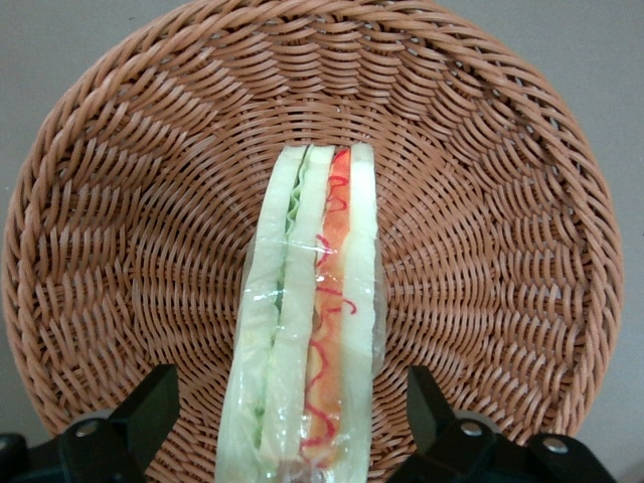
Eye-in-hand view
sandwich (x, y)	(x=310, y=332)
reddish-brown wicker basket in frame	True
